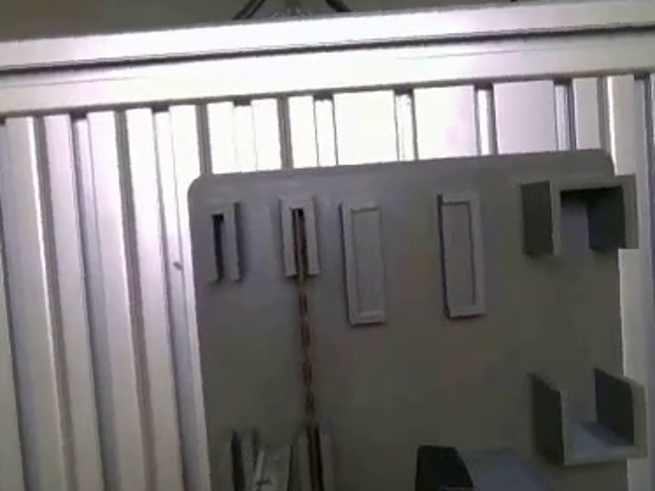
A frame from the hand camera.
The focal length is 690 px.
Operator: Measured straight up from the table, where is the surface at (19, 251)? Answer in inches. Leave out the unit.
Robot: 0.0
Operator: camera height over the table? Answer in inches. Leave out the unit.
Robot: 13.4
